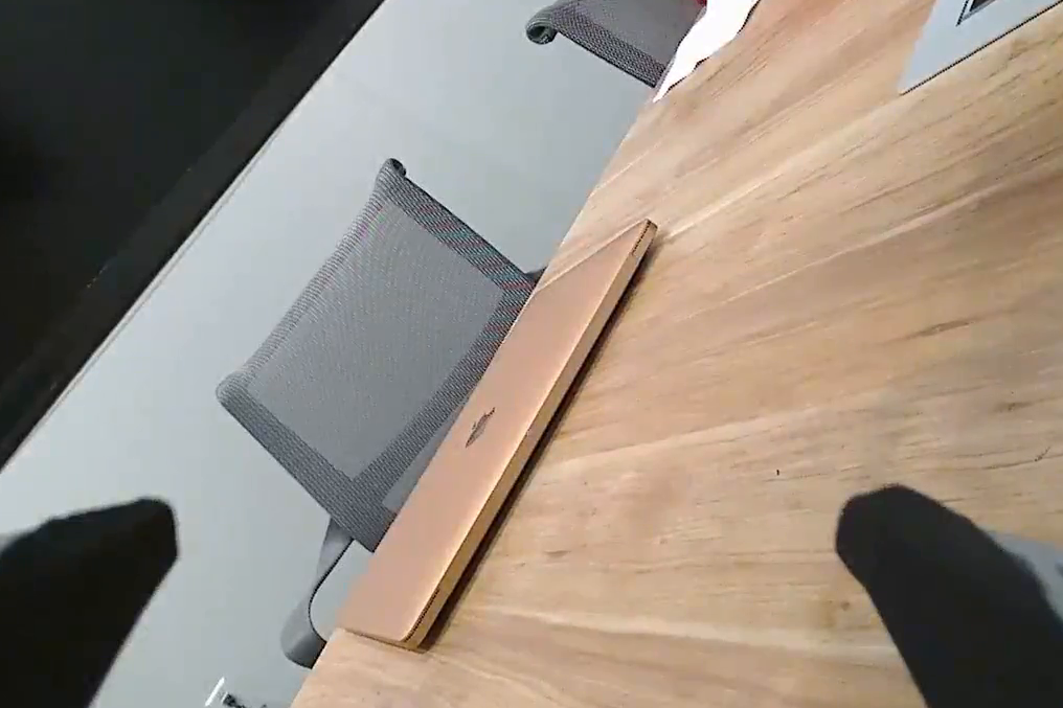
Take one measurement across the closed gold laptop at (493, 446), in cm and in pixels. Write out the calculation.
True size ≈ 31.2 cm
Edge pixels: (375, 640), (629, 225)
Size in pixels = √((629 - 375)² + (640 - 225)²) = 487 px
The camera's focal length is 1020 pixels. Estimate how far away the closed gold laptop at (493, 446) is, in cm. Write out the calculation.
Distance = focal length · true size / size in pixels = 1020 · 31.2 / 487 = 65.3 cm
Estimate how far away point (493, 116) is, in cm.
264.4
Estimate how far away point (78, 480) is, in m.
2.279
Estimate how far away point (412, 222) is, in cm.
136.0
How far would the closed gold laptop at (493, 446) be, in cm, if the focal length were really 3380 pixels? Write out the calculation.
Distance = focal length · true size / size in pixels = 3380 · 31.2 / 487 = 216.5 cm
